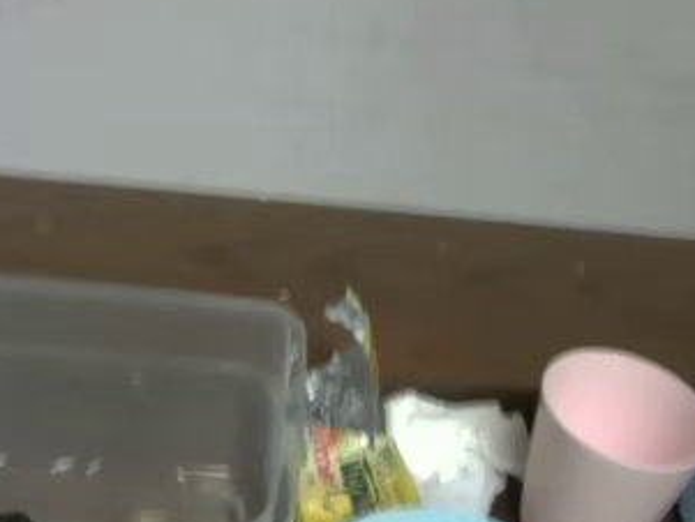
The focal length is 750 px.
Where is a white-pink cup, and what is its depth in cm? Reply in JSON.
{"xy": [622, 426], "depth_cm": 35.5}
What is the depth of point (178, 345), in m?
0.323
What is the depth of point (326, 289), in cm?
52.3
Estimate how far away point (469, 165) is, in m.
0.636
